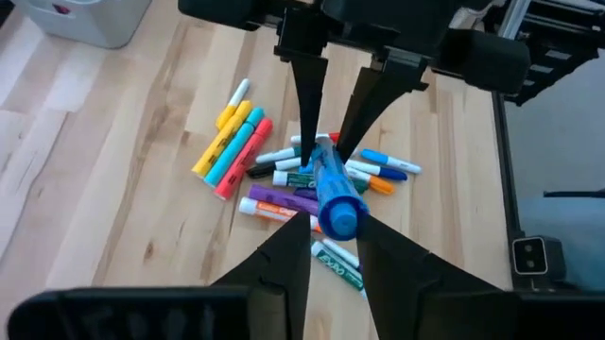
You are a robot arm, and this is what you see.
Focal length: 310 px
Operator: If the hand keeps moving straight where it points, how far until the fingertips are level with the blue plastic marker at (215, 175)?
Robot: 24.4cm
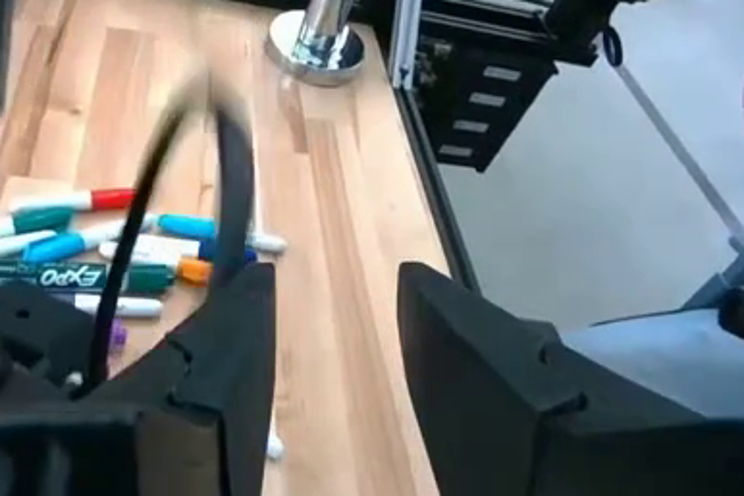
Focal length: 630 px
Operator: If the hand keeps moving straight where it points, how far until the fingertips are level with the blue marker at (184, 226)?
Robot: 28.3cm
